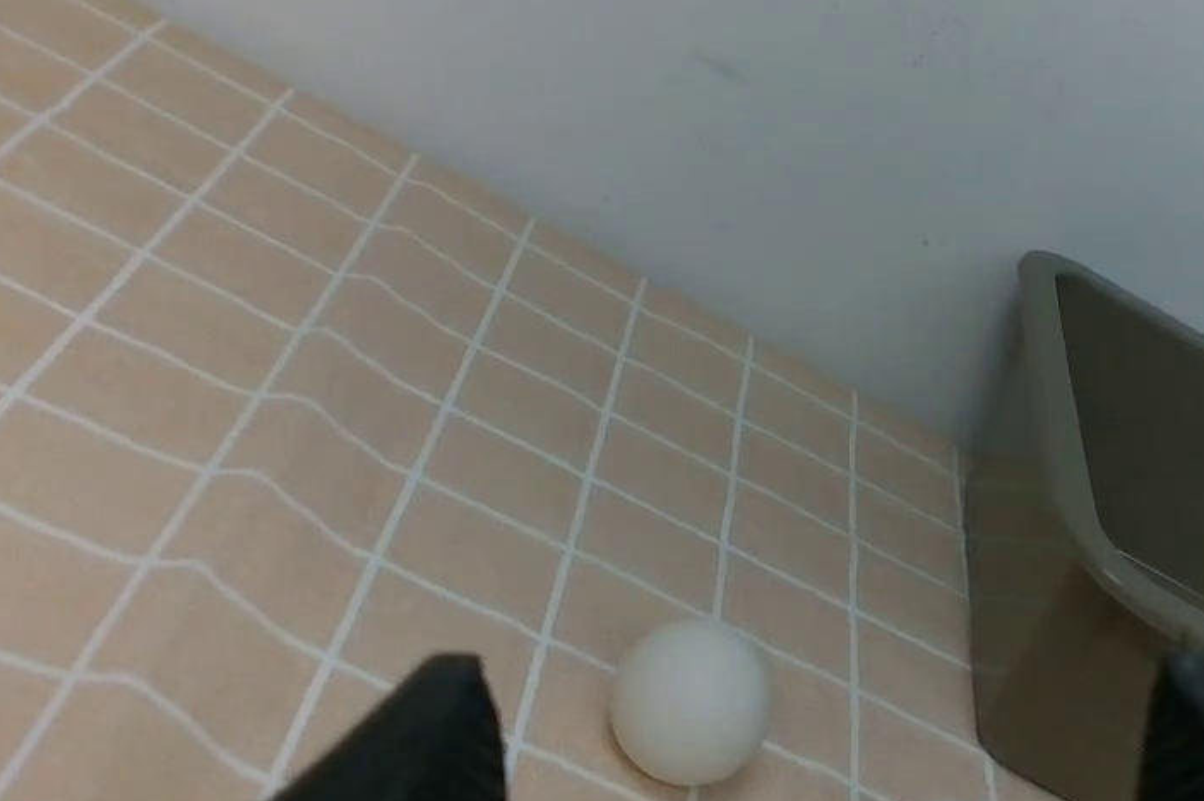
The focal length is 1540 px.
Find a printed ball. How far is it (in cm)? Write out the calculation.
Location: (689, 700)
Edge pixels: (691, 620), (691, 786)
Span in the image = 786 - 620 = 166 px
True span ≈ 3.9 cm
Distance from the camera = focal length * true span / span in the image = 1540 * 3.9 / 166 = 36.2 cm
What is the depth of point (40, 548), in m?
0.333
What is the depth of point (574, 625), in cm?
40.8
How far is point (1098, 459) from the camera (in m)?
0.599
